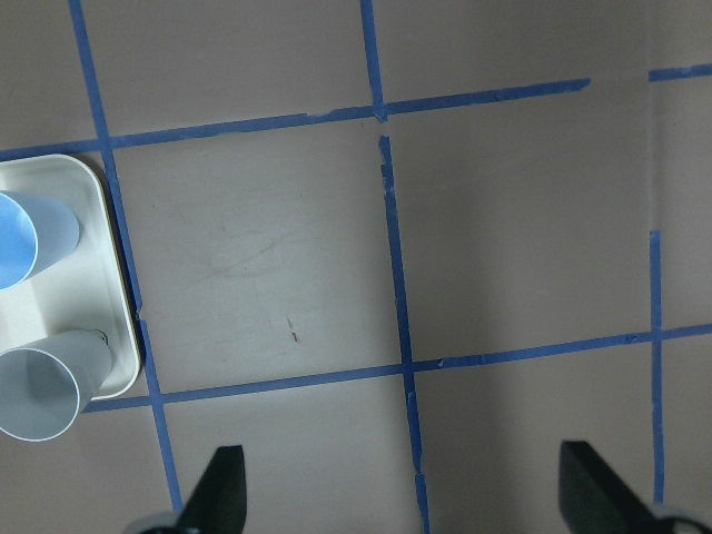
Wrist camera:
Query: Depth estimate for the surface at x=129, y=17, please.
Result: ~426 mm
Query: Based on this photo, what's the distance between the surface at x=129, y=17 and the surface at x=336, y=218?
Result: ~238 mm
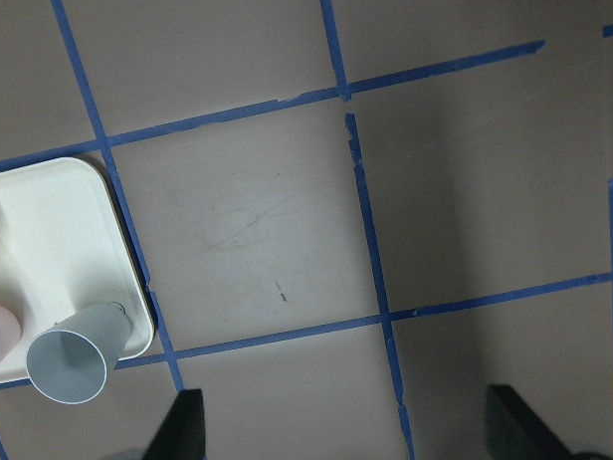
Query: Depth estimate for the surface at x=326, y=160, please.
Result: ~450 mm
Query: Based on this photo, what's the distance between the surface at x=326, y=160 and the surface at x=326, y=164?
Result: ~4 mm
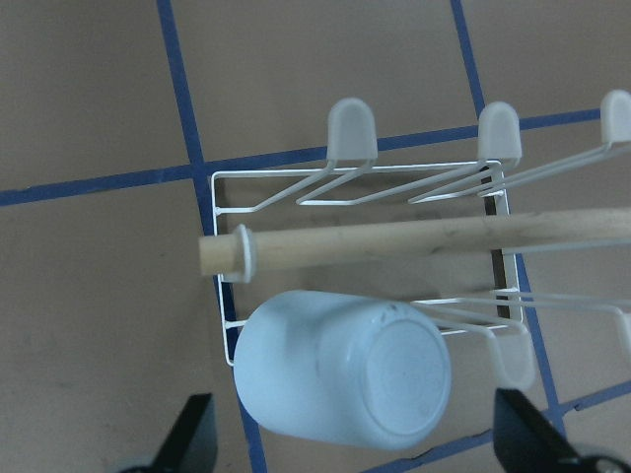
Query: Depth estimate for the surface at x=173, y=29, please.
Result: ~330 mm
Query: Based on this photo, what's the distance between the surface at x=614, y=273 and the surface at x=401, y=253?
Result: ~319 mm
